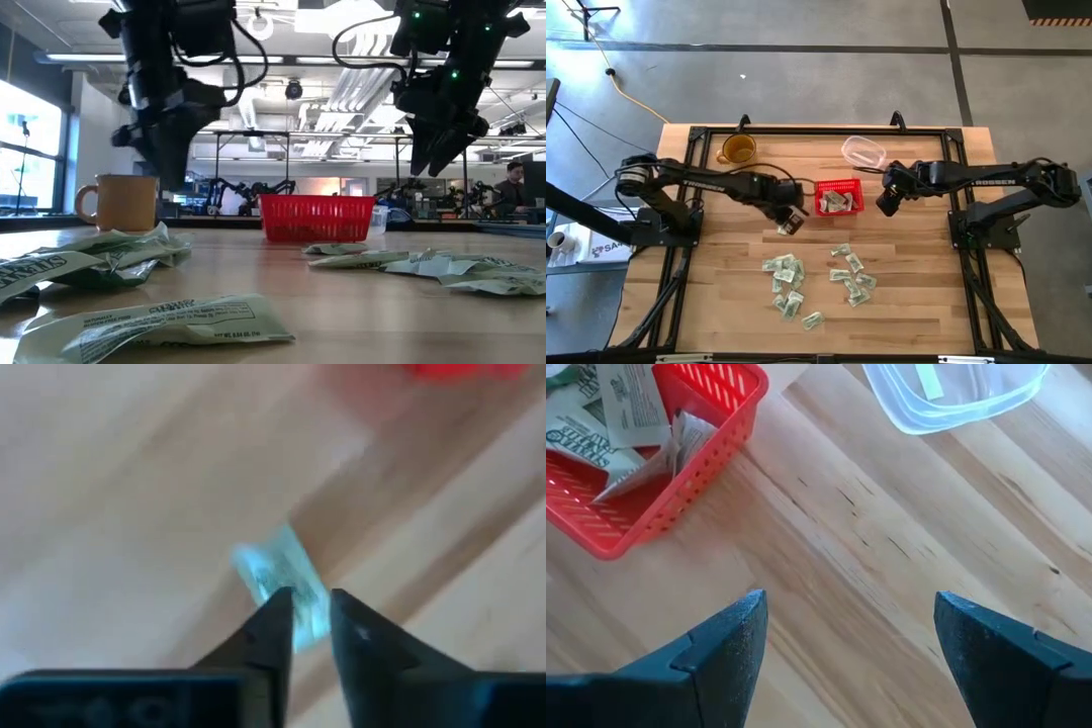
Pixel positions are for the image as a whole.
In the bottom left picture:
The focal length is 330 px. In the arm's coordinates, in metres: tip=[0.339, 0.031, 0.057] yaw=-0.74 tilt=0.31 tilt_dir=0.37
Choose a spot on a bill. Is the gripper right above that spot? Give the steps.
Bill: at (283, 578)
Spot straight below the gripper: (290, 578)
Gap right in the image ≈ -0.004 m
Gap up in the image ≈ 0.000 m
Image right, in the arm's axes = (cos(yaw), sin(yaw)) = (cos(-0.74), sin(-0.74)) = (0.738, -0.674)
Image up, in the arm's axes = (-sin(yaw), cos(yaw)) = (0.674, 0.738)
Move = gap right * image right + gap up * image up = -0.004 * (0.738, -0.674) + 0.000 * (0.674, 0.738) = (-0.003, 0.003) m
Target = tip + move = (0.339, 0.031) + (-0.003, 0.003) = (0.336, 0.034) m
Length of the move = sqrt((-0.003)^2 + 0.003^2) = 0.004 m
Lined up (within 0.02 m)? 0.004 < 0.02, so yes
